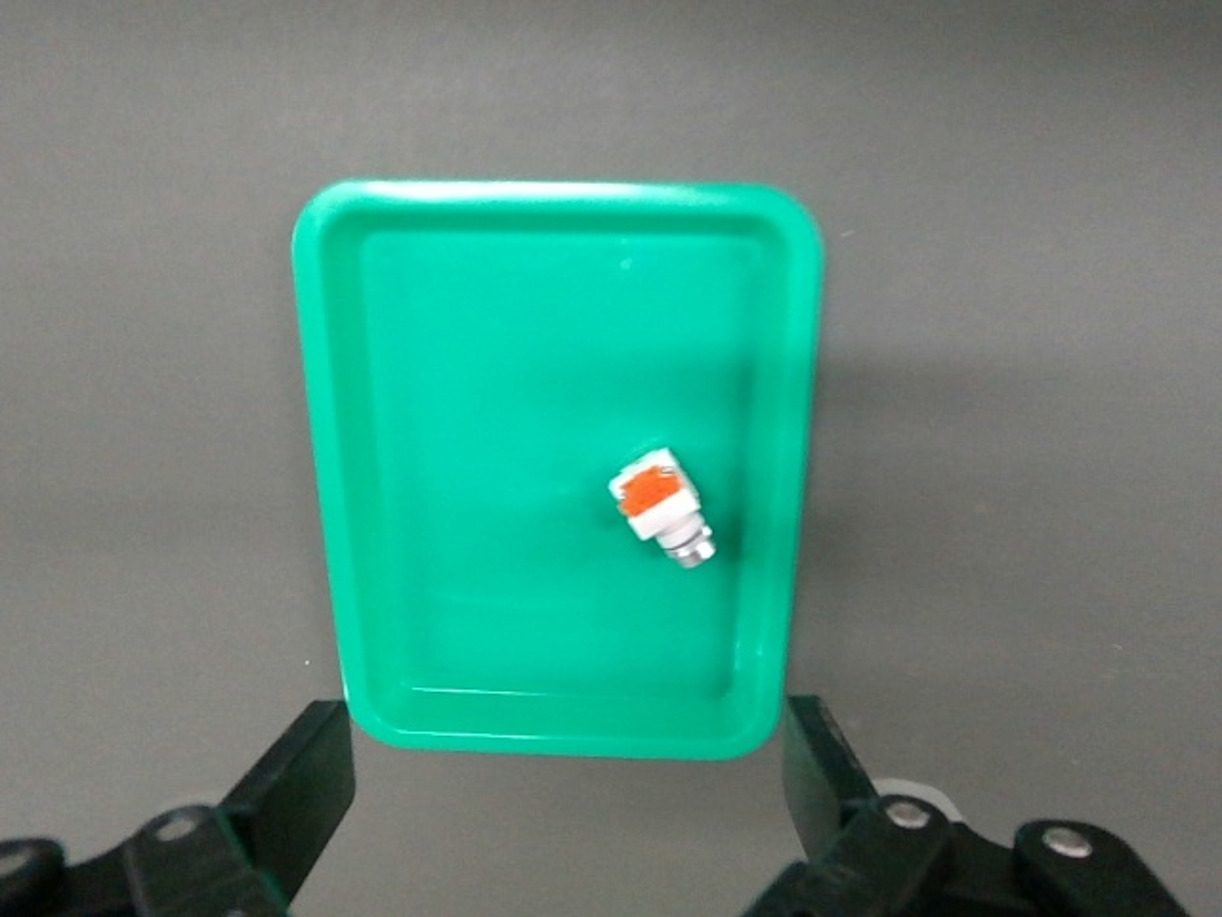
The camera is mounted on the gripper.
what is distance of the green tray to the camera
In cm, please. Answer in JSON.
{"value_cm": 40.6}
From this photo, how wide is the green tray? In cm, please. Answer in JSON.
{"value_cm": 26.5}
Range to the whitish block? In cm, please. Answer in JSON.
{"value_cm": 39.9}
